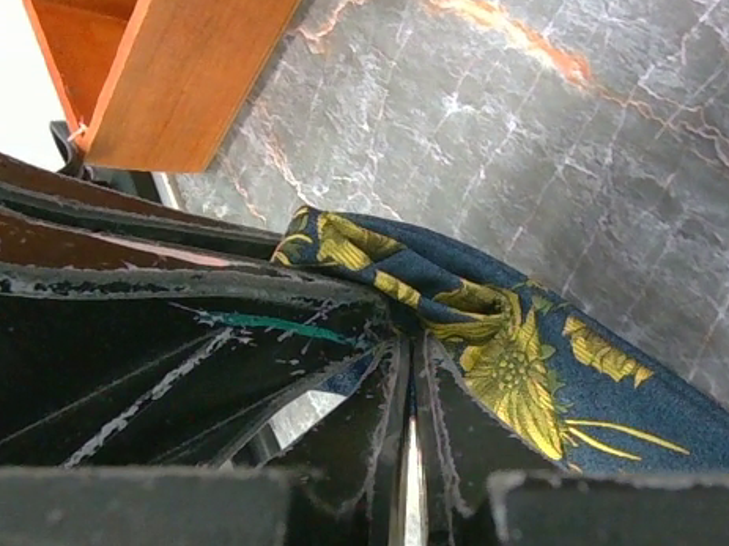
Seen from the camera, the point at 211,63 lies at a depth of 24 cm.
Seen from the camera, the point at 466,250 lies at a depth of 15 cm.
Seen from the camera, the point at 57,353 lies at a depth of 11 cm.
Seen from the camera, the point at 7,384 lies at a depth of 10 cm.
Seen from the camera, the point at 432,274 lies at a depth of 14 cm.
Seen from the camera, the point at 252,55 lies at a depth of 24 cm.
